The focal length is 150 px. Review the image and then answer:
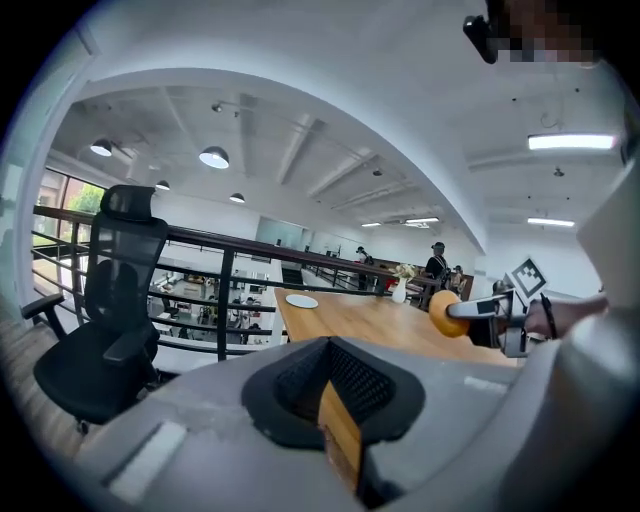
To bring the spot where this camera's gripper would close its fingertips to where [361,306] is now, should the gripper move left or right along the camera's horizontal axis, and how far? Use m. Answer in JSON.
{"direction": "right", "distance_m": 0.215}

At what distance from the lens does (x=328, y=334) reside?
0.450 m

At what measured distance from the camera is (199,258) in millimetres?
4728

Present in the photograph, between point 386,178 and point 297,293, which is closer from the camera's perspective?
point 297,293

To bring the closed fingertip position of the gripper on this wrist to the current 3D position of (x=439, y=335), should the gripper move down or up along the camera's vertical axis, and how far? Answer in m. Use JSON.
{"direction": "down", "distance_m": 0.308}

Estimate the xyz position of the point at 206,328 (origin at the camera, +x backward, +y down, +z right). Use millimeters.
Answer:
(-767, 451, -734)

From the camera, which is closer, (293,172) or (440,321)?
(440,321)

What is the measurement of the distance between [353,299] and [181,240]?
3.551 feet

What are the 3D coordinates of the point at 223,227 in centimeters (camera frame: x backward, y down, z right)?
(-524.5, -118.2, -386.8)

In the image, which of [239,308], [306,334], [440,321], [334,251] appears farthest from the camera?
[334,251]

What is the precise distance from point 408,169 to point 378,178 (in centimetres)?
294.1

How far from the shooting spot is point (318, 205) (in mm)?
6333

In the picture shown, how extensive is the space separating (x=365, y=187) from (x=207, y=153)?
4392mm

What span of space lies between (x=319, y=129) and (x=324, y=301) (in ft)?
11.870

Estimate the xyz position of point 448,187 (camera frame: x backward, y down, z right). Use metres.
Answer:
(-1.700, -1.023, 1.836)

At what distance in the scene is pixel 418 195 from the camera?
12.886 ft

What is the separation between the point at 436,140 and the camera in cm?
160.0

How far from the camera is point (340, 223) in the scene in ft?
21.000

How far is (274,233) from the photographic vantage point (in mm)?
6272

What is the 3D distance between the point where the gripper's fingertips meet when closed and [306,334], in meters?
0.366

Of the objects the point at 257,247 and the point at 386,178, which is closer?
the point at 257,247

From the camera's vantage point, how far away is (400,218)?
5.193 meters

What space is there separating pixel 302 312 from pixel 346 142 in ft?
12.552

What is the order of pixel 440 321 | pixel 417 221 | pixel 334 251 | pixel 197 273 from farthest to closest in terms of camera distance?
pixel 334 251 → pixel 417 221 → pixel 197 273 → pixel 440 321

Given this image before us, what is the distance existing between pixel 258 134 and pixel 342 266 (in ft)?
13.922

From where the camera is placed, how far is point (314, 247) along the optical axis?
21.002 ft

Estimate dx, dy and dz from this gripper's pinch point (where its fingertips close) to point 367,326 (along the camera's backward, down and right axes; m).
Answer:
(-0.456, 0.226, 0.175)
